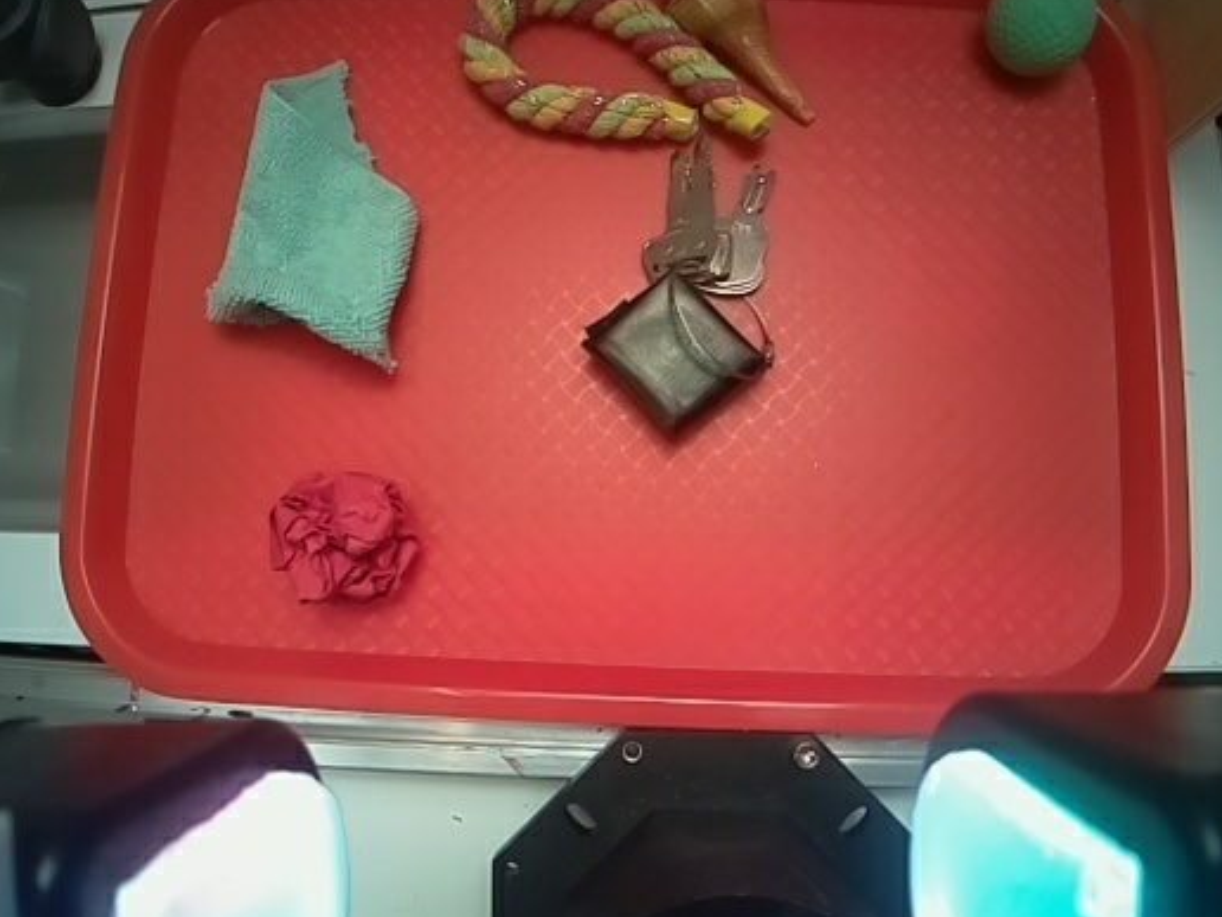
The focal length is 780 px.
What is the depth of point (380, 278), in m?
0.283
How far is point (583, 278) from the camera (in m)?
0.303
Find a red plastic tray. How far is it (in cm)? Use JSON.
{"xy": [946, 621], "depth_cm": 28.6}
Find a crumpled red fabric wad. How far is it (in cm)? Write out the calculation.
Pixel: (346, 534)
Edges: (270, 540), (414, 534)
Apparent size = √((414 - 270)² + (540 - 534)²) = 144 px
Actual size ≈ 4.8 cm
Distance from the camera = focal length · actual size / apparent size = 780 · 4.8 / 144 = 26.0 cm
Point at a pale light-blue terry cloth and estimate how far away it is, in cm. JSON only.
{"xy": [311, 219], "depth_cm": 29.9}
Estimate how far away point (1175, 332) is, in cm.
28.2
